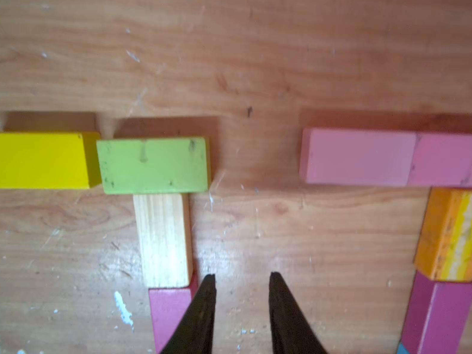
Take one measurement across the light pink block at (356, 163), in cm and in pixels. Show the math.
True span ≈ 2.9 cm
Opposite edges: (356, 184), (358, 130)
Span in pixels = √((358 - 356)² + (184 - 130)²) = 54 px
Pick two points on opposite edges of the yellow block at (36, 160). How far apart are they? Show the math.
True span ≈ 3.1 cm
Opposite edges: (36, 132), (36, 188)
Span in pixels = 188 - 132 = 56 px
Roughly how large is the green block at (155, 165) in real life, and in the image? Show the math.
True span ≈ 6.3 cm
Opposite edges: (100, 167), (208, 164)
Span in pixels = √((208 - 100)² + (167 - 164)²) = 108 px
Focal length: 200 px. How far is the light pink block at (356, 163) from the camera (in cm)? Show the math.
Depth = focal length · true span / span in pixels = 200 · 2.9 / 54 = 10.7 cm
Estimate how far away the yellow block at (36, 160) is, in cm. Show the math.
Depth = focal length · true span / span in pixels = 200 · 3.1 / 56 = 11.1 cm
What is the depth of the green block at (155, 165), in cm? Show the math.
Depth = focal length · true span / span in pixels = 200 · 6.3 / 108 = 11.7 cm
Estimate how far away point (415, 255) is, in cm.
14.3
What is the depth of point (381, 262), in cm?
14.5
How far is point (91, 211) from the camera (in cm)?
13.7
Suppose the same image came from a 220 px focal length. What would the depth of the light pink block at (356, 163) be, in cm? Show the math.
Depth = focal length · true span / span in pixels = 220 · 2.9 / 54 = 11.8 cm
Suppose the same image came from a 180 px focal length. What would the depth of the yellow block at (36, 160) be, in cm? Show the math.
Depth = focal length · true span / span in pixels = 180 · 3.1 / 56 = 10.0 cm
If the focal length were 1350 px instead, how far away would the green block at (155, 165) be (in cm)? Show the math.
Depth = focal length · true span / span in pixels = 1350 · 6.3 / 108 = 78.8 cm
